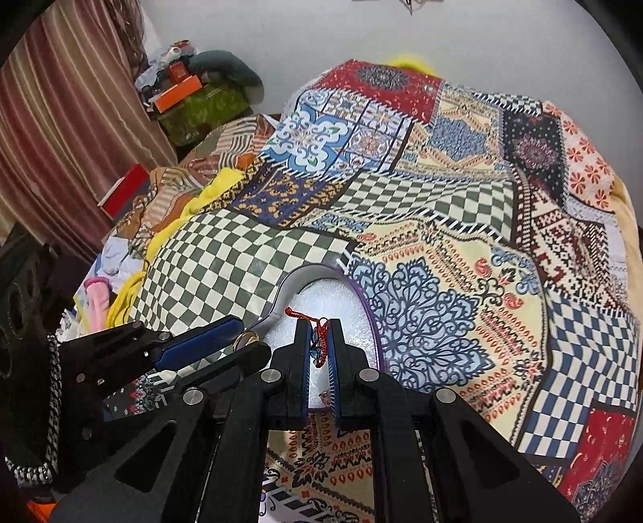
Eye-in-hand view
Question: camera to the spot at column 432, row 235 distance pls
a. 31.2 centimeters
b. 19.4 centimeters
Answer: b.

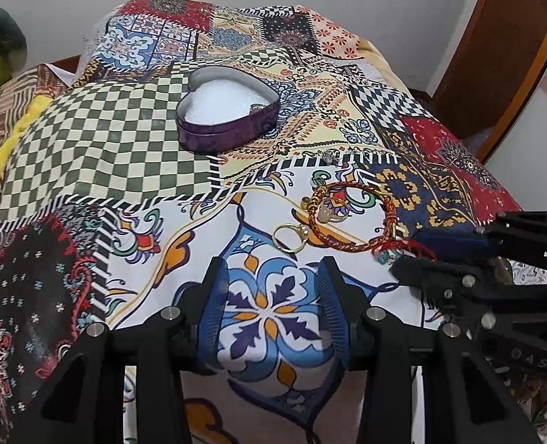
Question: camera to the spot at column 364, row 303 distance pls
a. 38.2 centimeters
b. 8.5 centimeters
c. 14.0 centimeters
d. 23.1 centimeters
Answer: b.

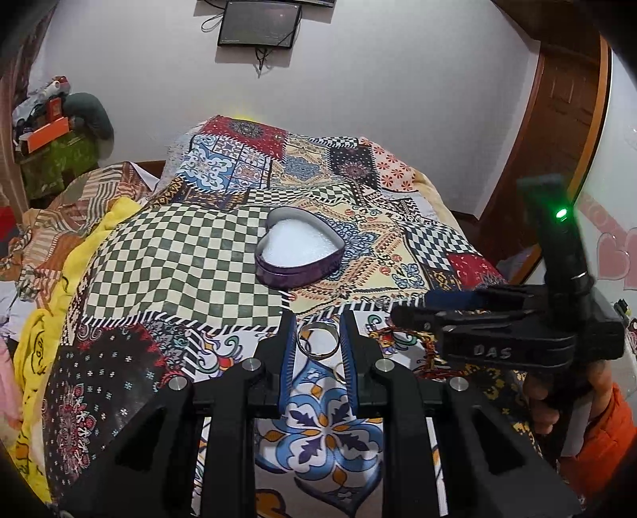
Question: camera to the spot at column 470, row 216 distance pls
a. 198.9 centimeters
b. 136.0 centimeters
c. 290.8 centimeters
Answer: a.

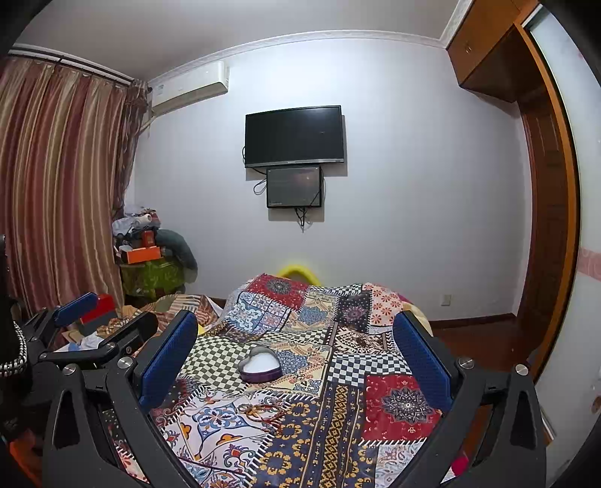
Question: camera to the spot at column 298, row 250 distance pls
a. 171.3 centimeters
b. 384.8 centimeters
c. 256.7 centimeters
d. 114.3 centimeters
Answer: a.

